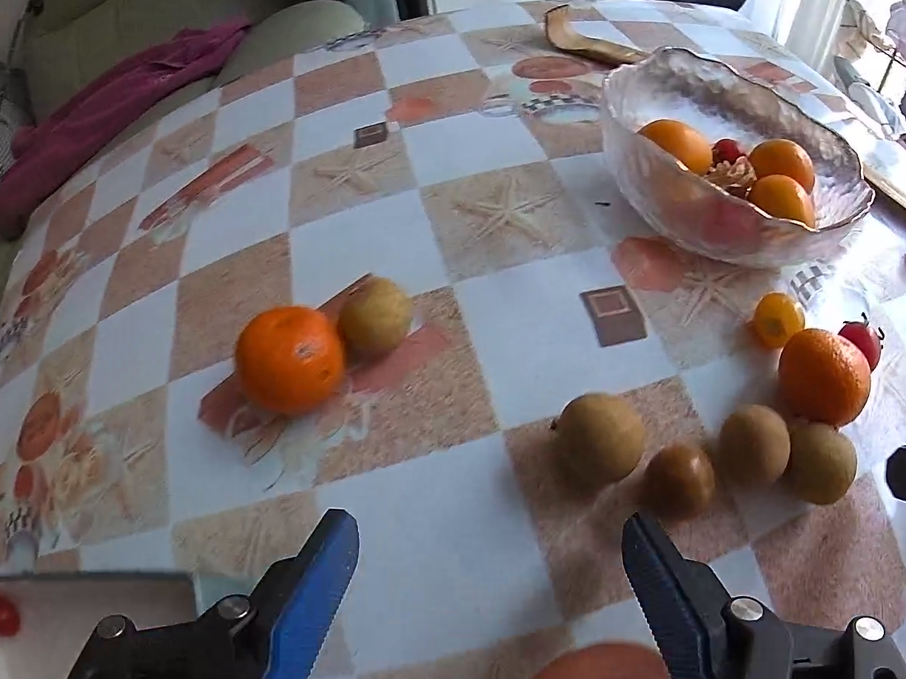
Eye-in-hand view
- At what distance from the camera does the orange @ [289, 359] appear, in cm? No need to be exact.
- 13cm from the camera.
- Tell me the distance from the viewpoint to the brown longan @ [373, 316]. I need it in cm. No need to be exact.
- About 14cm.
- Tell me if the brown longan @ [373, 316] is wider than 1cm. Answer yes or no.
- Yes.
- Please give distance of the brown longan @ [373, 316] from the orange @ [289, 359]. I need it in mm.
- They're about 30mm apart.
